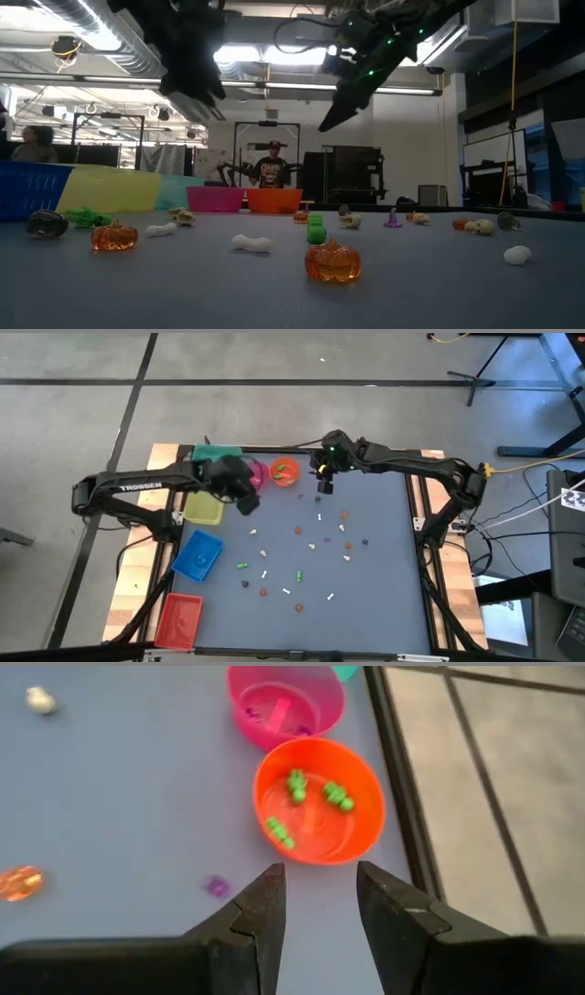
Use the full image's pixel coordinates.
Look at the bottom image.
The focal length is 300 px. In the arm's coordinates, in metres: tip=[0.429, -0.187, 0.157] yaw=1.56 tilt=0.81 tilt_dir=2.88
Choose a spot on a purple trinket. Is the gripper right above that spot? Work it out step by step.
Purple trinket: at (216, 885)
Where the gripper would land: (256, 925)
Error right in the image ≈ -0.034 m
Error up in the image ≈ 0.031 m
Image right, in the arm's axes = (cos(yaw), sin(yaw)) = (cos(1.56), sin(1.56)) = (0.011, 1.000)
Image up, in the arm's axes = (-sin(yaw), cos(yaw)) = (-1.000, 0.011)
Move = error right · image right + error up · image up = -0.034 · (0.011, 1.000) + 0.031 · (-1.000, 0.011) = (-0.031, -0.034) m
Target = tip + move = (0.429, -0.187) + (-0.031, -0.034) = (0.398, -0.221) m
Distance to move = √((-0.031)² + (-0.034)²) = 0.046 m
Lined up (within 0.02 m)? 0.046 ≥ 0.02, so no
